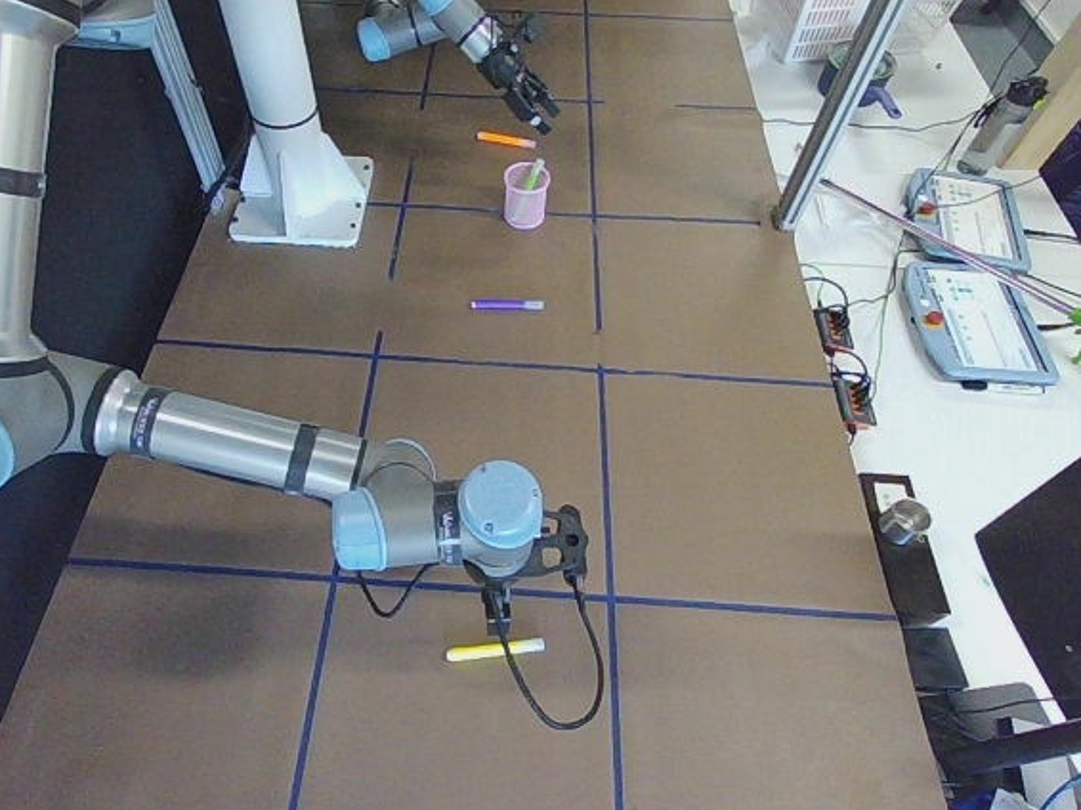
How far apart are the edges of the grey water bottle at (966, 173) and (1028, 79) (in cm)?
22.5
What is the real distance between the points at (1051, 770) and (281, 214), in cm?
152.3
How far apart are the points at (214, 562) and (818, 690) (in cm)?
85.6
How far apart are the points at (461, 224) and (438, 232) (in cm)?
5.0
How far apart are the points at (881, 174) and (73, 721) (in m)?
1.945
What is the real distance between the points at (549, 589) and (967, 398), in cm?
91.9
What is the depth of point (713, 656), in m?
0.961
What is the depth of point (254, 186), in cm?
146.4
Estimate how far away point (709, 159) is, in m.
1.570
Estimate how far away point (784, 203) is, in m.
1.417
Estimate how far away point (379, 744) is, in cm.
89.8
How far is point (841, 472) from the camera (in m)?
1.122
